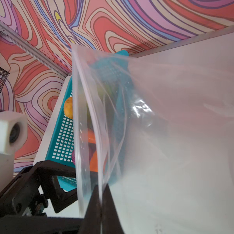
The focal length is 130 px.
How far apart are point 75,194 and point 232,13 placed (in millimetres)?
477

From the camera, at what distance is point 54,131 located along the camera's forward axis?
0.43 m

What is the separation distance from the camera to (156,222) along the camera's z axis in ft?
0.90

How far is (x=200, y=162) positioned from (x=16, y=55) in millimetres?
847

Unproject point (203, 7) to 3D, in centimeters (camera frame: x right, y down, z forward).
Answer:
(20.1, -24.2, 33.6)

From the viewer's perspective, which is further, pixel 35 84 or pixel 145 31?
pixel 35 84

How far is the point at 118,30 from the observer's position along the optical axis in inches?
17.60

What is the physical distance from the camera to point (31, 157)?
69.7 centimetres

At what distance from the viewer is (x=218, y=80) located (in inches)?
12.17

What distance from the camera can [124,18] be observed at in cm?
40.5

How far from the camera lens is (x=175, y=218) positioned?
0.862 ft

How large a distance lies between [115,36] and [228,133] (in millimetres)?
417

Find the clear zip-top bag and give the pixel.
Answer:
(185, 121)

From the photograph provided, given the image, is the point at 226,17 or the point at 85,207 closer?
the point at 85,207

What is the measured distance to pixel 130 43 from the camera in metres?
0.48

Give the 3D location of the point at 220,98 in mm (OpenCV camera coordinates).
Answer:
(208, -35, 294)

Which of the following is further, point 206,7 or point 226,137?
point 206,7

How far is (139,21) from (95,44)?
7.97 inches
